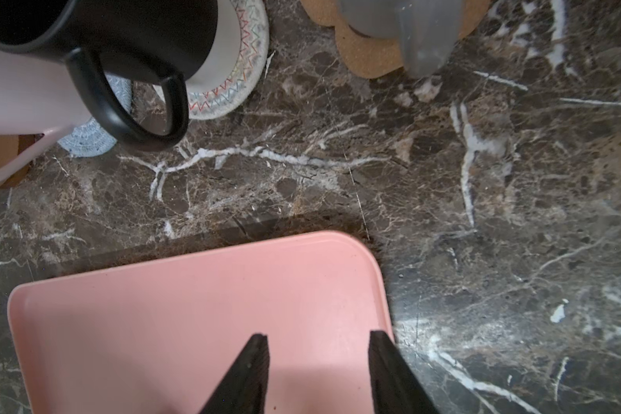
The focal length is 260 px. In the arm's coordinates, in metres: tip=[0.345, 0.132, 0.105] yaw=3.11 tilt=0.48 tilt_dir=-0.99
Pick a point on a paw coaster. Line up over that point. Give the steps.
Paw coaster: pixel (366, 54)
Where the gripper would land: (354, 264)
Gap right in the image ≈ 0.007 m
Gap up in the image ≈ 0.128 m
Image right, in the arm's axes = (cos(yaw), sin(yaw)) = (cos(3.11), sin(3.11)) = (-1.000, 0.032)
Image up, in the arm's axes = (-sin(yaw), cos(yaw)) = (-0.032, -1.000)
Move = gap right × image right + gap up × image up = 0.007 × (-1.000, 0.032) + 0.128 × (-0.032, -1.000) = (-0.011, -0.128) m
Target = tip + move = (0.345, 0.132) + (-0.011, -0.128) = (0.334, 0.004) m
Distance to move = √((-0.011)² + (-0.128)²) = 0.128 m
Lined up already (within 0.02 m)? 0.128 ≥ 0.02, so no
